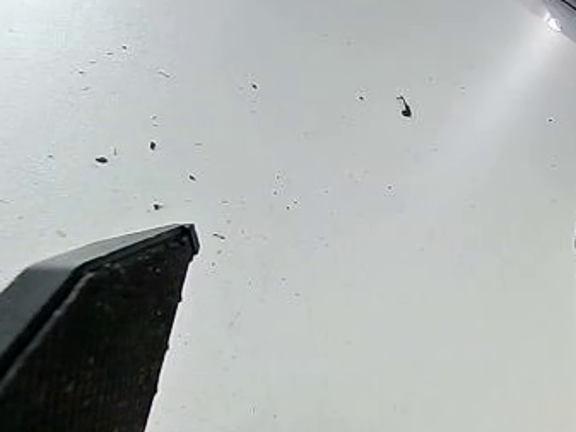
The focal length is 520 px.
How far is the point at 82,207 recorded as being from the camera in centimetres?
13.8

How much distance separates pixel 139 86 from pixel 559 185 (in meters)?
0.198

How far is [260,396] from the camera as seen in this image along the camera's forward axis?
0.386 ft

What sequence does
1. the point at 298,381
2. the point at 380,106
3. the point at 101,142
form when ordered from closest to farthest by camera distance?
1. the point at 298,381
2. the point at 101,142
3. the point at 380,106

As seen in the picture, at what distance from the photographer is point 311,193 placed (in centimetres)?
17.1

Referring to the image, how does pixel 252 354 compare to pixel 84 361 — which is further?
pixel 252 354

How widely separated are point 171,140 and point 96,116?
0.069ft

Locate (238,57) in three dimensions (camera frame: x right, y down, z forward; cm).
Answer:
(-1.9, -6.3, 20.9)

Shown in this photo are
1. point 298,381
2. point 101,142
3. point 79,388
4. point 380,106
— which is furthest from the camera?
point 380,106

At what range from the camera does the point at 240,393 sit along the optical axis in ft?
0.383

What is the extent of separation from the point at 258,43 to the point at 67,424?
0.185 metres

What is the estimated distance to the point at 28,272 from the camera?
0.074 meters

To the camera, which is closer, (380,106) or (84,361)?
(84,361)

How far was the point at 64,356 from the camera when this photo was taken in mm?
66

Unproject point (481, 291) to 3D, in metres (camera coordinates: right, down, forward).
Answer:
(0.065, 0.026, 0.168)

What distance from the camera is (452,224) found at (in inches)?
7.41

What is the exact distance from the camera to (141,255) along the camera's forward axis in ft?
0.279

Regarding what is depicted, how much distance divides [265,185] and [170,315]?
76 mm

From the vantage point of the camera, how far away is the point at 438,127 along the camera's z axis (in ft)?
0.775

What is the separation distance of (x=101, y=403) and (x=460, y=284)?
0.404 feet

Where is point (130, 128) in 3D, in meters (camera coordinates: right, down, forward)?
(-0.045, -0.026, 0.161)

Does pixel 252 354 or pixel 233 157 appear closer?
pixel 252 354
